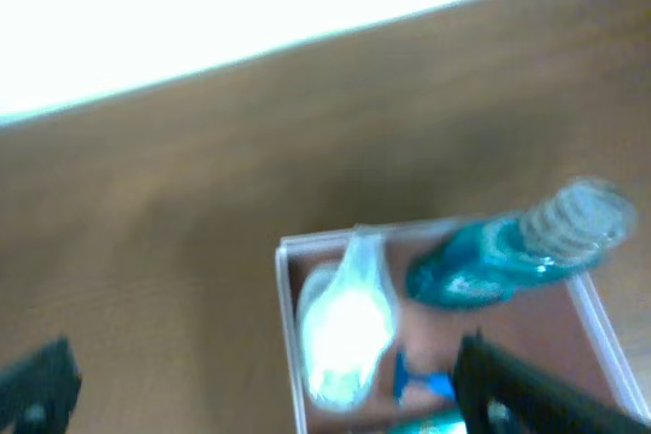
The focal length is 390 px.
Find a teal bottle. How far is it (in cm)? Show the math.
Pixel: (515, 252)
Edge pixels: (506, 215), (535, 285)
Span in pixels = sqrt((535 - 506)^2 + (285 - 215)^2) = 76 px
Actual span ≈ 4.2 cm
Distance = focal length * actual span / span in pixels = 390 * 4.2 / 76 = 21.6 cm
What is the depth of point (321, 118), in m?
0.419
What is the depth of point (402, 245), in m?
0.356
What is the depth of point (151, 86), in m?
0.447
